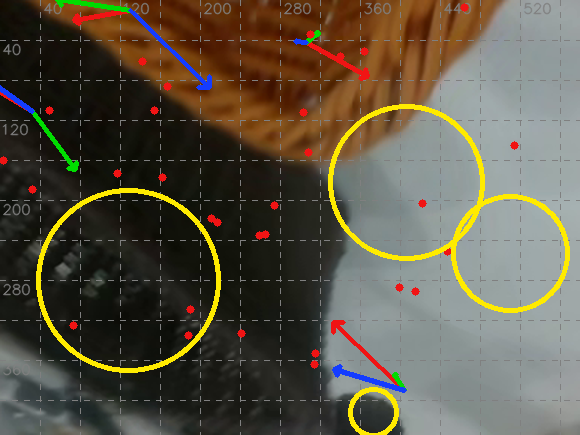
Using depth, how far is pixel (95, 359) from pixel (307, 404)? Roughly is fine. 14 centimetres
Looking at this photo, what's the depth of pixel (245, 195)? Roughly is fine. 35 centimetres
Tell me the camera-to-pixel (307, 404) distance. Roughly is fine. 33 centimetres
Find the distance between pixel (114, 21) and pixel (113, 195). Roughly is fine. 10 centimetres
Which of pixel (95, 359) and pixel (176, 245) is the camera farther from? pixel (95, 359)
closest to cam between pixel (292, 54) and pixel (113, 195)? pixel (292, 54)
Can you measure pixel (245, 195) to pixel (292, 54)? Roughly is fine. 14 centimetres
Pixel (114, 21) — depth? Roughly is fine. 21 centimetres
